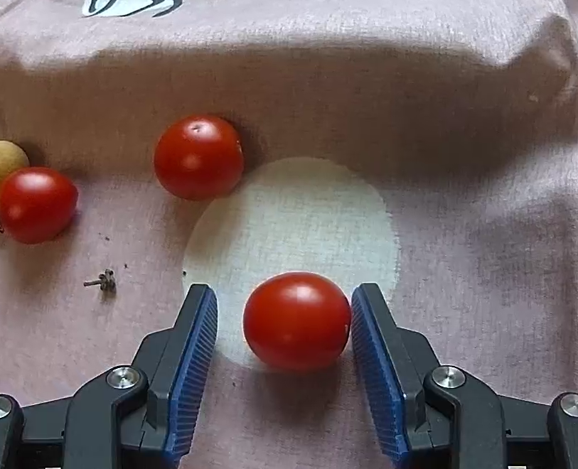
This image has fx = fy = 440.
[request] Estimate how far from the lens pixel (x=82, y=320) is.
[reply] 136 mm
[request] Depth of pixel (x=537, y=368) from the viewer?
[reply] 108 mm
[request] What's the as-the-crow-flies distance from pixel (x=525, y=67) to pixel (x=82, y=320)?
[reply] 168 mm
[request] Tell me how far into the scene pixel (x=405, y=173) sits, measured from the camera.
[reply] 141 mm
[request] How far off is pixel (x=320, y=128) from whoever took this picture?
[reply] 141 mm
